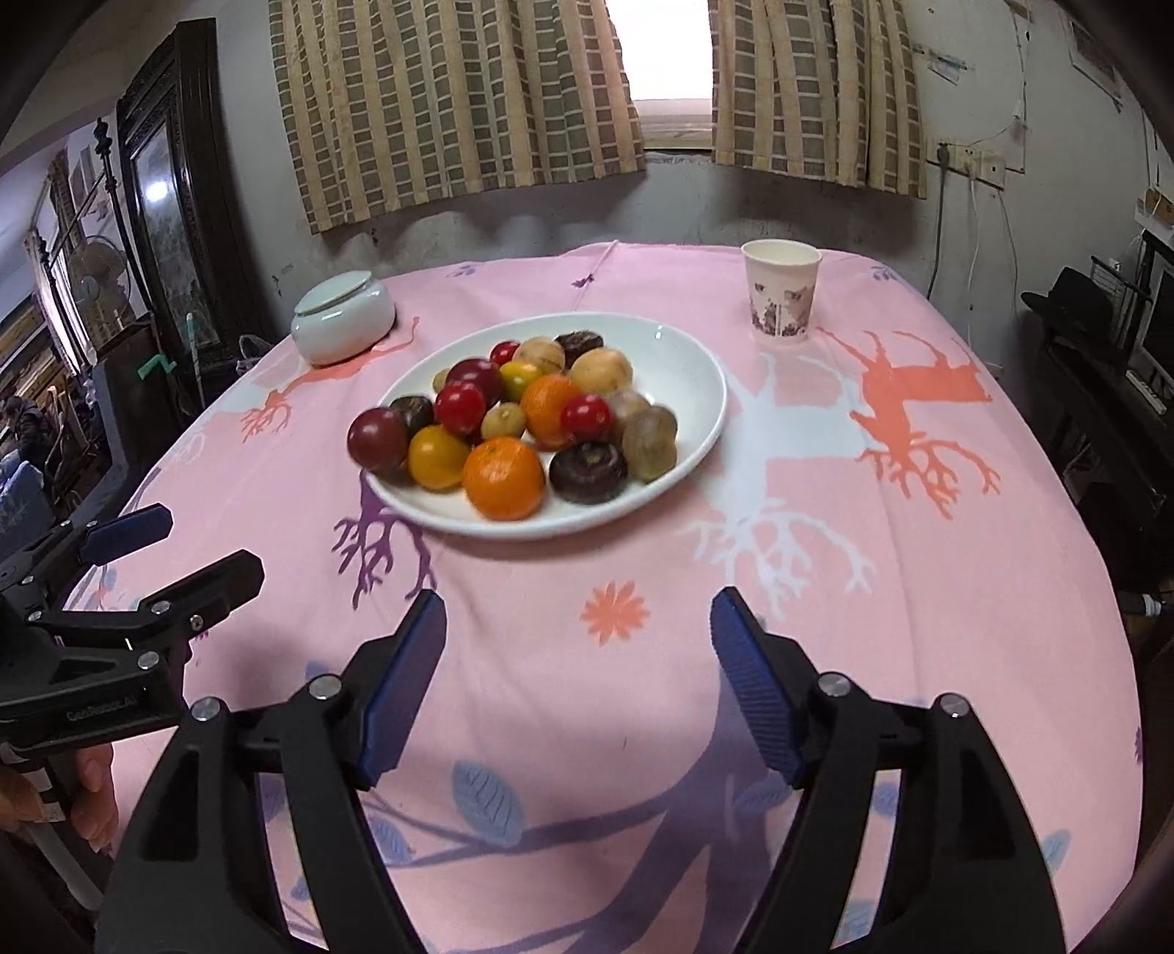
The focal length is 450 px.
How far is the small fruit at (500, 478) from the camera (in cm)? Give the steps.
Physical span ~ 4.6 cm
Edges: (462, 478), (545, 478)
Span in the image = 545 - 462 = 83 px
Depth = focal length * physical span / span in the image = 450 * 4.6 / 83 = 24.9 cm
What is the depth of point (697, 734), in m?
0.161
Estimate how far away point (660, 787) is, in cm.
14.8
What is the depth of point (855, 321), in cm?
37.2
